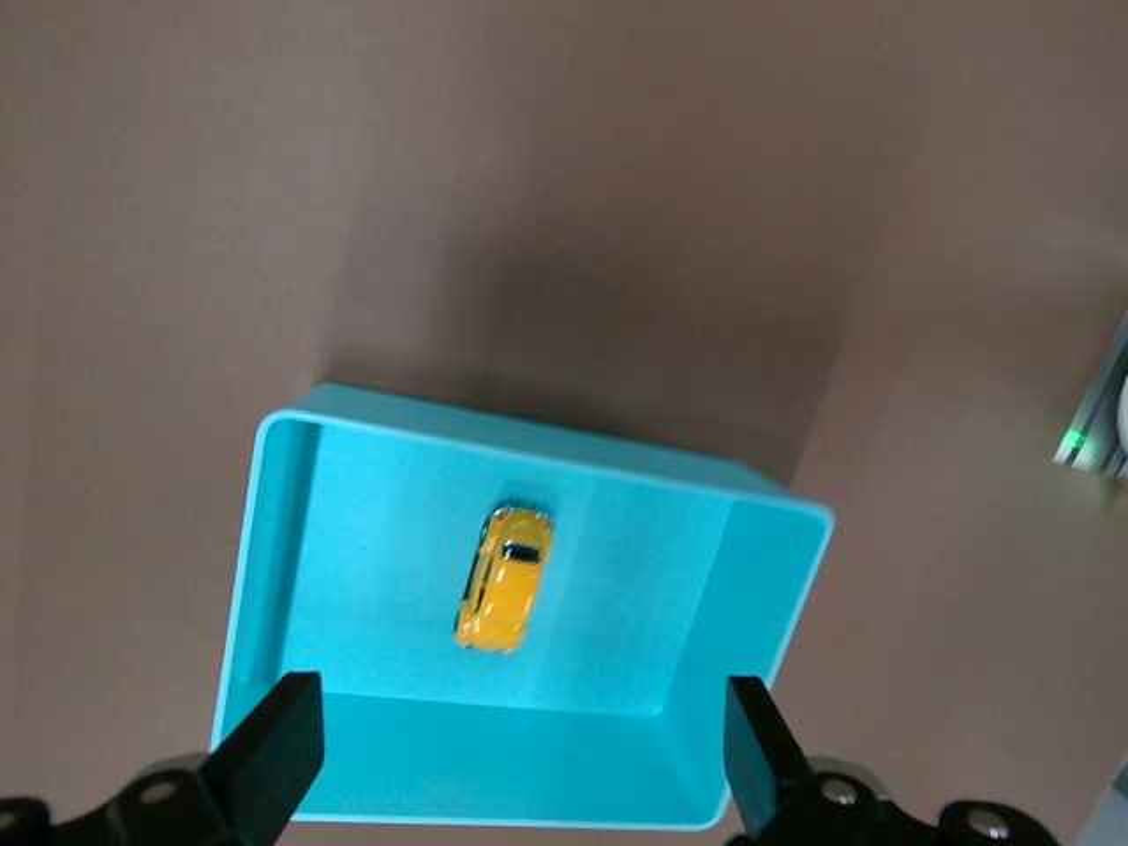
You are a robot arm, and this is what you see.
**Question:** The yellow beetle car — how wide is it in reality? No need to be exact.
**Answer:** 45 millimetres.

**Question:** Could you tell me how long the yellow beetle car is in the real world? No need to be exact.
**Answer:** 100 millimetres.

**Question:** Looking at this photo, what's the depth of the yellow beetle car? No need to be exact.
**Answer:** 447 millimetres.

